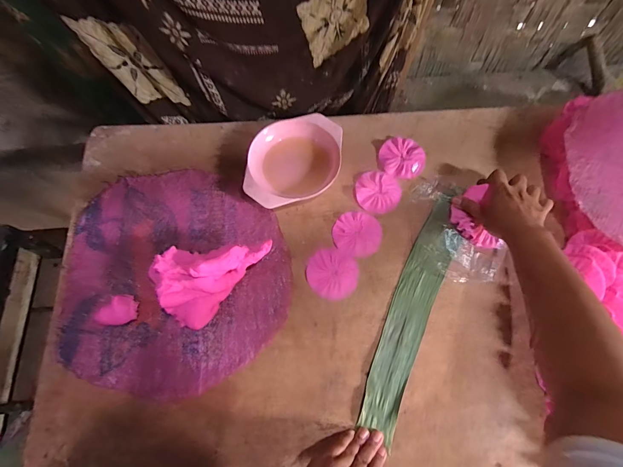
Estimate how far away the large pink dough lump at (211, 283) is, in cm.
46.9
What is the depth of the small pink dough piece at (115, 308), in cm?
45.5
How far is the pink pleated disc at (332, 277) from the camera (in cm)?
49.9
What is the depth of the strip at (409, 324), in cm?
48.6
